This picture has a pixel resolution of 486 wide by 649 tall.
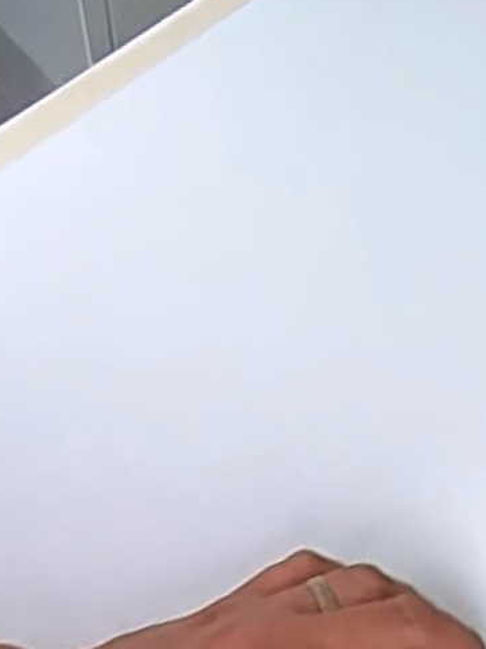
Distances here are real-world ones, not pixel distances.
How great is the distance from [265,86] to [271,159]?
0.042 meters

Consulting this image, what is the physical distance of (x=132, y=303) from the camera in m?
0.576

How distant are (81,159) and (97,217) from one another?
3.3 centimetres

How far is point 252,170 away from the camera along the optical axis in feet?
1.907

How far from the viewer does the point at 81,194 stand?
554 millimetres

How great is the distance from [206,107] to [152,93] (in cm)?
3.1

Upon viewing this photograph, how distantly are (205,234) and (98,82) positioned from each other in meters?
0.104

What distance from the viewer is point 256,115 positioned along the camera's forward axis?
22.74 inches

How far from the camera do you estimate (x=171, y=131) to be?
0.573 m

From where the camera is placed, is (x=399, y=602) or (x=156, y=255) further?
(x=156, y=255)

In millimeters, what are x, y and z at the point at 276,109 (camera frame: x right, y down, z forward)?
(19, -123, 577)

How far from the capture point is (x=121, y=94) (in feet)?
1.843

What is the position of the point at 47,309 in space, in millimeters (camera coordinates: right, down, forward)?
(-105, -9, 562)

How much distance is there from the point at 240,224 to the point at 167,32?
4.70 inches

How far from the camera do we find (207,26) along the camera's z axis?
588 mm

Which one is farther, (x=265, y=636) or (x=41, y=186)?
(x=41, y=186)

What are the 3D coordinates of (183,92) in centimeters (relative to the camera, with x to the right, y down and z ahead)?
(-3.4, -13.1, 56.9)

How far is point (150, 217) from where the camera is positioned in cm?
57.9

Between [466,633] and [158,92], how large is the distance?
1.098 ft

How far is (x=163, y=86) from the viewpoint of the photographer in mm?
567
